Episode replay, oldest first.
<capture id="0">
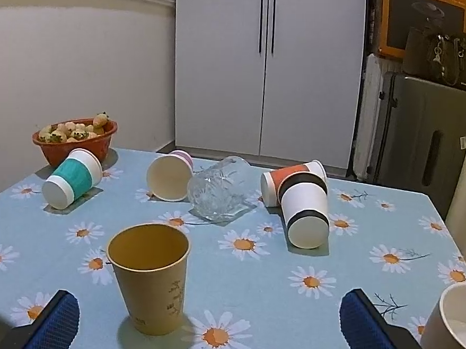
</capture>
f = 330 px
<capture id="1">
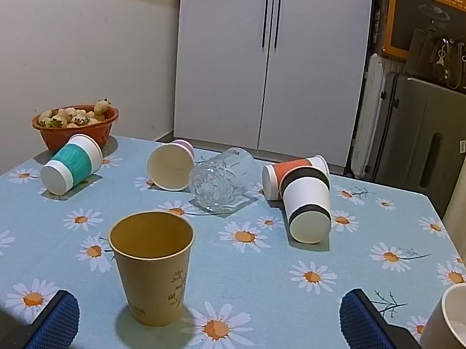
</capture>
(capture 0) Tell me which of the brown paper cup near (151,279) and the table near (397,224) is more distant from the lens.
The table is more distant.

